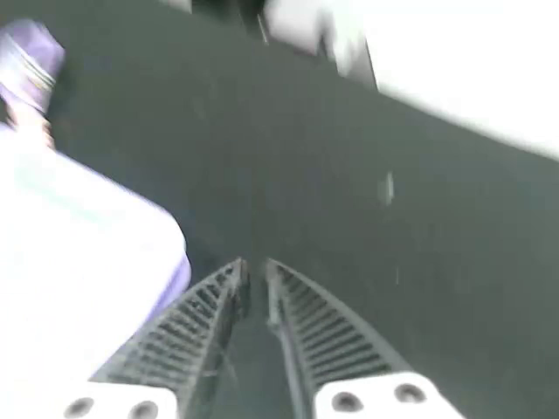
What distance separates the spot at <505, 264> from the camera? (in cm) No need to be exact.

35 centimeters or so.

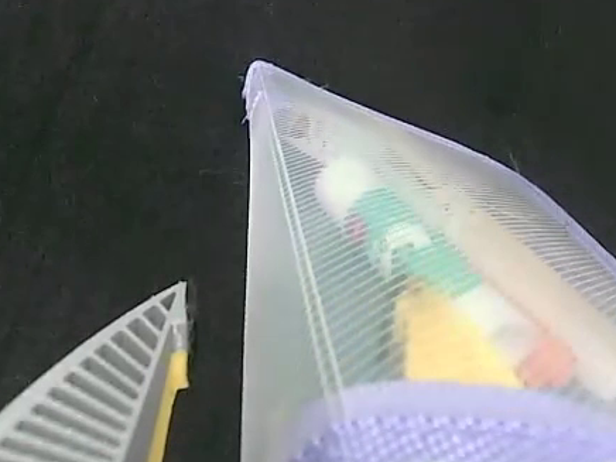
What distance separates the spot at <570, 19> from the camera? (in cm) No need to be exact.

30 centimeters or so.

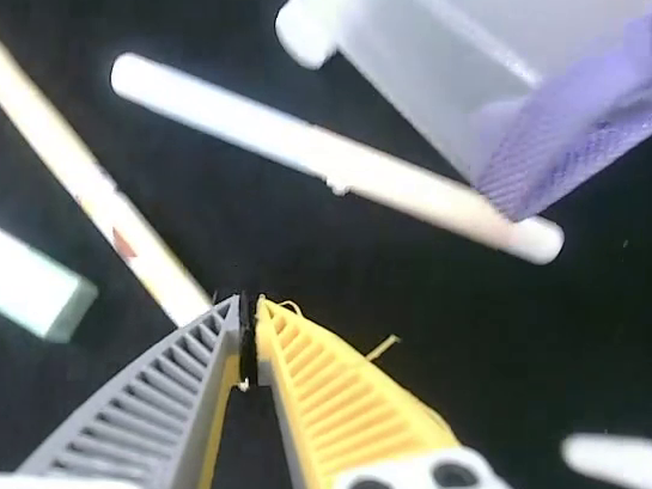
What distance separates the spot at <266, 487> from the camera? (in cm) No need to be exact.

16 centimeters or so.

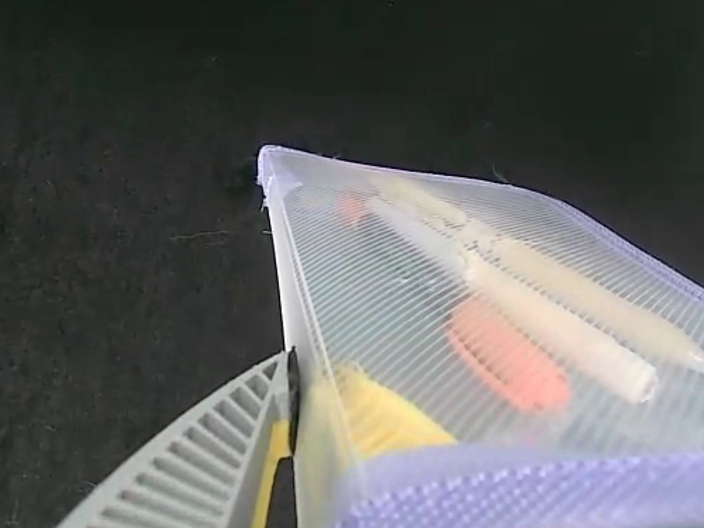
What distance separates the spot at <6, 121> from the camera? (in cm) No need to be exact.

29 centimeters or so.

